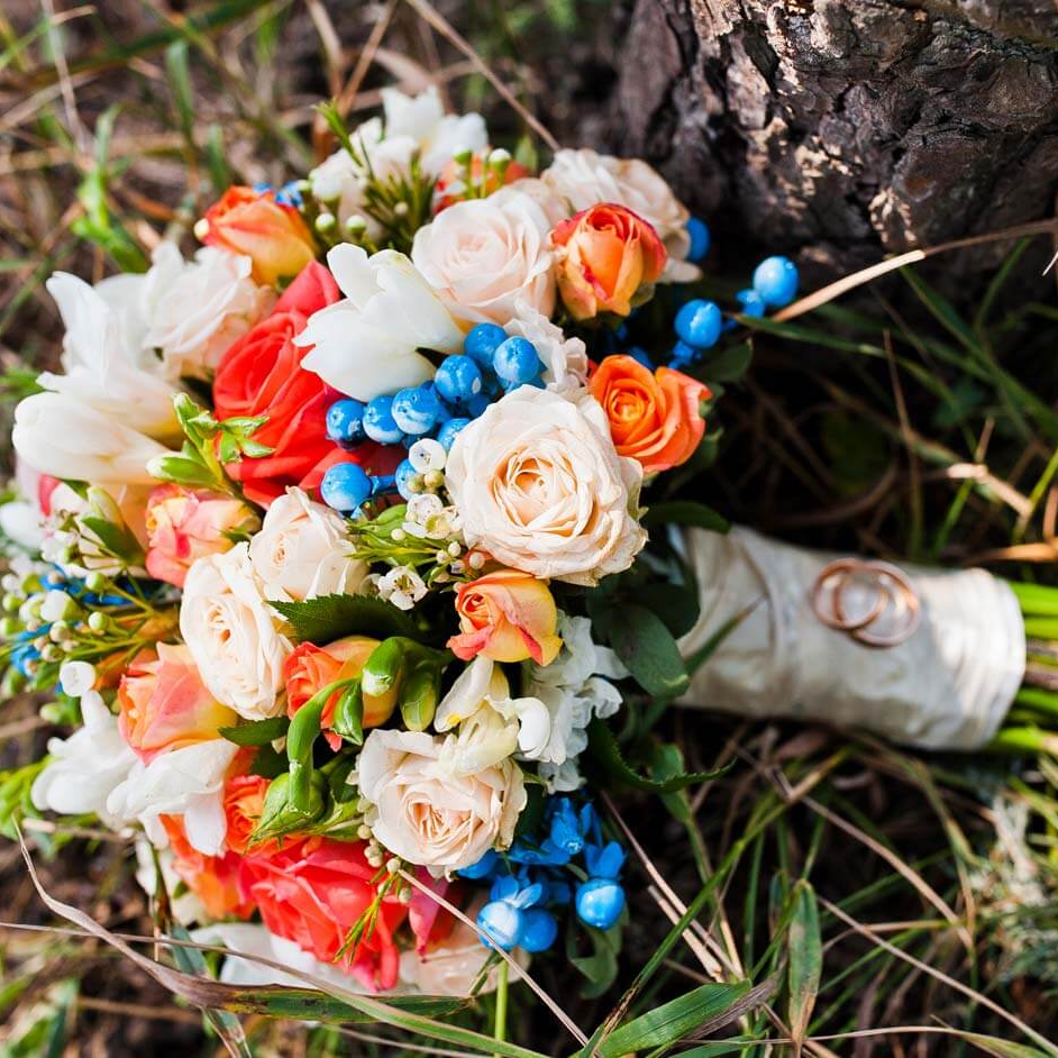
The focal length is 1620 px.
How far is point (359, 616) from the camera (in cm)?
39.3
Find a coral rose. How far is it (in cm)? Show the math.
Location: (282, 397)
Opposite edges: (276, 498), (308, 264)
Size in the image = √((308 − 276)² + (498 − 264)²) = 236 px
Physical size ≈ 5.9 cm
Distance from the camera = focal length × physical size / size in the image = 1620 × 5.9 / 236 = 40.5 cm
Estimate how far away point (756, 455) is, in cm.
55.5
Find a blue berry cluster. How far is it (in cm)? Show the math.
Location: (427, 411)
Opposite edges: (321, 483), (530, 341)
Size in the image = √((530 − 321)² + (483 − 341)²) = 253 px
Physical size ≈ 6.2 cm
Distance from the camera = focal length × physical size / size in the image = 1620 × 6.2 / 253 = 39.7 cm
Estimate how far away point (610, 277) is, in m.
0.410
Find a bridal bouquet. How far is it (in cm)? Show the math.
Location: (372, 543)
Opposite edges: (239, 970), (485, 128)
Size in the image = √((485 − 239)² + (970 − 128)²) = 877 px
Physical size ≈ 22.1 cm
Distance from the camera = focal length × physical size / size in the image = 1620 × 22.1 / 877 = 40.8 cm
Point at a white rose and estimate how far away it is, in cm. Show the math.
Location: (546, 488)
Opposite edges: (477, 419), (627, 566)
Size in the image = √((627 − 477)² + (566 − 419)²) = 210 px
Physical size ≈ 4.9 cm
Distance from the camera = focal length × physical size / size in the image = 1620 × 4.9 / 210 = 37.8 cm
